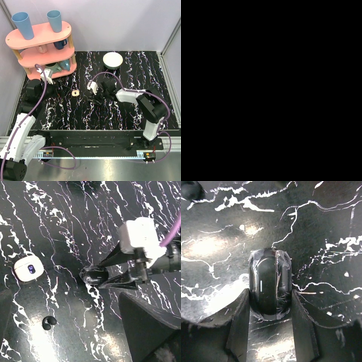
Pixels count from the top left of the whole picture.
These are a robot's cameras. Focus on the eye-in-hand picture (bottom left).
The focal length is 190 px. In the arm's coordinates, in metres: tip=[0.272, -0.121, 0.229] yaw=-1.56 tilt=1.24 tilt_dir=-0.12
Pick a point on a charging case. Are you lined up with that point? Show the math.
Charging case: at (28, 268)
Going straight down, the gripper lands at: (24, 317)
Offset right in the picture ≈ -0.003 m
Offset up in the picture ≈ 0.089 m
Picture right, in the arm's axes = (cos(yaw), sin(yaw)) = (cos(-1.56), sin(-1.56)) = (0.011, -1.000)
Picture up, in the arm's axes = (-sin(yaw), cos(yaw)) = (1.000, 0.011)
Move = offset right * picture right + offset up * picture up = -0.003 * (0.011, -1.000) + 0.089 * (1.000, 0.011) = (0.089, 0.004) m
New position = tip + move = (0.272, -0.121) + (0.089, 0.004) = (0.361, -0.117) m
Length of the move = sqrt(0.089^2 + 0.004^2) = 0.089 m
Lined up (within 0.02 m)? 0.089 >= 0.02, so no
